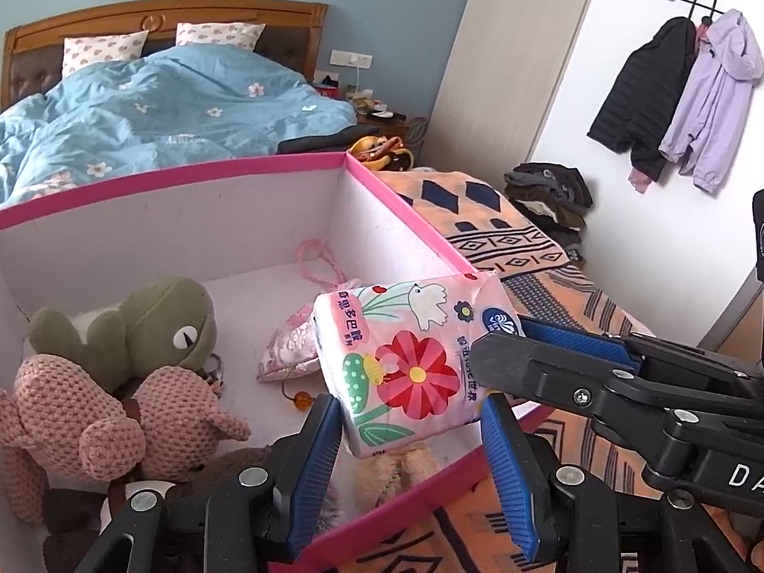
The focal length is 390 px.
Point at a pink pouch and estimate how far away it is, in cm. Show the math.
Location: (392, 346)
Opposite edges: (401, 283), (445, 429)
Apparent size = √((445 − 401)² + (429 − 283)²) = 152 px
Actual size ≈ 5.2 cm
Distance = focal length × actual size / apparent size = 390 × 5.2 / 152 = 13.3 cm
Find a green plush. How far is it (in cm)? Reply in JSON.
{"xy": [163, 326], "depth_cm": 18.4}
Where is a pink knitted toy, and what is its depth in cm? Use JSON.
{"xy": [173, 439], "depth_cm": 14.5}
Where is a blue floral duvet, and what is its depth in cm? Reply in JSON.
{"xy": [173, 106], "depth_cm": 98.7}
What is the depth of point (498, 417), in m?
0.105
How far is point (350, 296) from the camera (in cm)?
12.4
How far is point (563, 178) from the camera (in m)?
1.423
